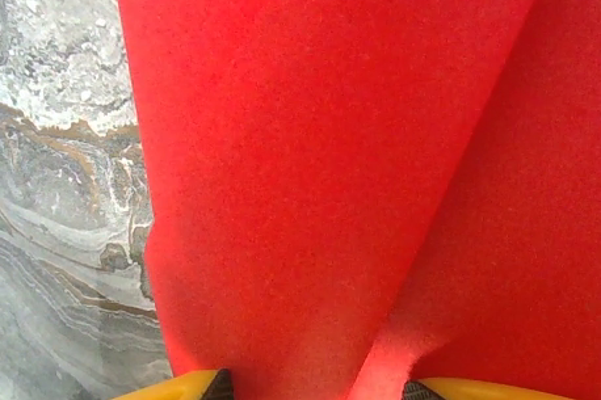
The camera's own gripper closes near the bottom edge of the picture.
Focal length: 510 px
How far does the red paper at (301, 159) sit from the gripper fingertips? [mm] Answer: It's 45 mm.
